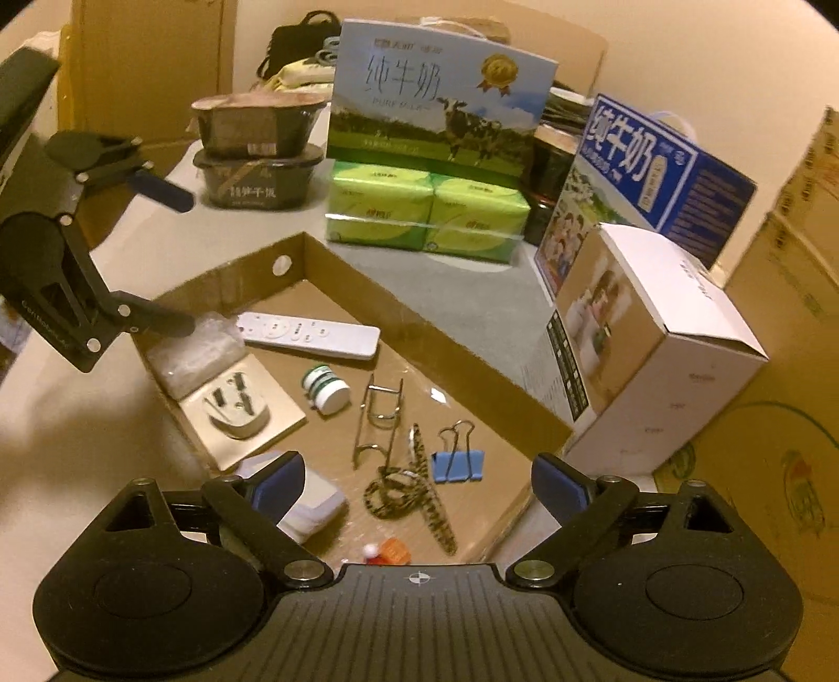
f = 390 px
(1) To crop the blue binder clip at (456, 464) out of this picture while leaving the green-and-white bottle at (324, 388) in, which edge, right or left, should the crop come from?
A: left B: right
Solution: B
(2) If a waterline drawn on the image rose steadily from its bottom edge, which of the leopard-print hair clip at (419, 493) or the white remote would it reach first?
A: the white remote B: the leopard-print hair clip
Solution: B
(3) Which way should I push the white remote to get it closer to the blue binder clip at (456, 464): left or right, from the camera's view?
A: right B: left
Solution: A
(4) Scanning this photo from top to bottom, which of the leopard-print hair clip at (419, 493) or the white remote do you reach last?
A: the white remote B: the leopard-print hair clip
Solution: B
